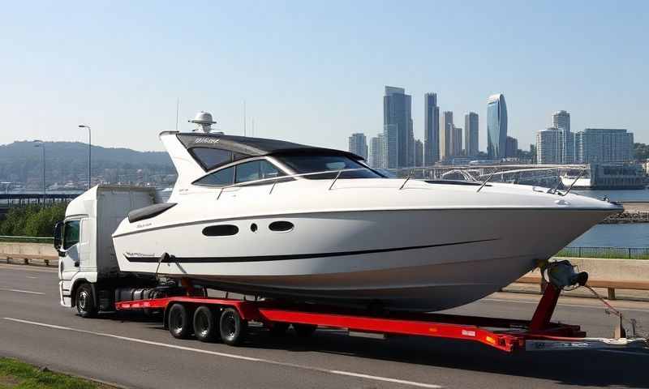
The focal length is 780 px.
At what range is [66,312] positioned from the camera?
55.4 ft

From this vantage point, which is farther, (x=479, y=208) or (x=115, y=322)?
(x=115, y=322)

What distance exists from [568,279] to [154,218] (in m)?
6.94

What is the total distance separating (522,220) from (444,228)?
96 centimetres

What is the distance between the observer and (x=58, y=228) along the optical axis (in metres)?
16.7

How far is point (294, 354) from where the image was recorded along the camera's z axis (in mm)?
11531

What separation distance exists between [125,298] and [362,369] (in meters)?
6.43

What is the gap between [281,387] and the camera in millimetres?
9164

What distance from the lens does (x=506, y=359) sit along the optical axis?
10.8 meters

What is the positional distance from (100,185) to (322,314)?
278 inches

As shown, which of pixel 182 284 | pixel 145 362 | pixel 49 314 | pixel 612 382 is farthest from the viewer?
pixel 49 314

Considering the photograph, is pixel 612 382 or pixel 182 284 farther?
pixel 182 284

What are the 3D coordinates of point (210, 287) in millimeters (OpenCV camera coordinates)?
(-1912, 1558, 13133)

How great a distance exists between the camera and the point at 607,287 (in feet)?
58.4

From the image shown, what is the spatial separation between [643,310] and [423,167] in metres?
7.59

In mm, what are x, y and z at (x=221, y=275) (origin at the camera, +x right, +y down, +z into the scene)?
(-1597, 1258, 12086)

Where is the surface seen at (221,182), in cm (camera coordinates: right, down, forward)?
(-167, -19, 1264)

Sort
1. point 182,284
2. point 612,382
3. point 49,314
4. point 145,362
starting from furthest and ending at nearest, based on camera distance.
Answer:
point 49,314 → point 182,284 → point 145,362 → point 612,382

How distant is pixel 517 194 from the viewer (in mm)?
9477

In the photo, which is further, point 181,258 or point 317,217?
point 181,258

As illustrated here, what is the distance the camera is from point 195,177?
43.5 ft

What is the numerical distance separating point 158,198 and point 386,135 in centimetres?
4731

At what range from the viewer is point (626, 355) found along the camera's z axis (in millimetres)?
10891
